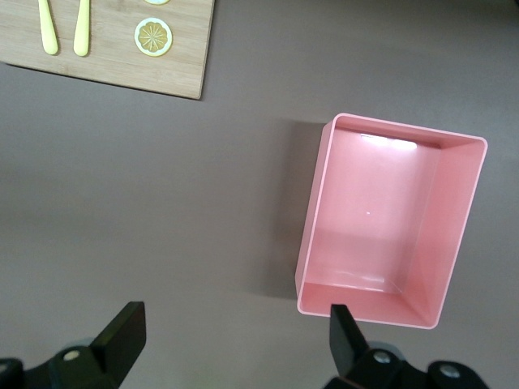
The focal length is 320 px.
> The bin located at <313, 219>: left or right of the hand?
right
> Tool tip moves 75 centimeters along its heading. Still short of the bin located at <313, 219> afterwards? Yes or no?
No
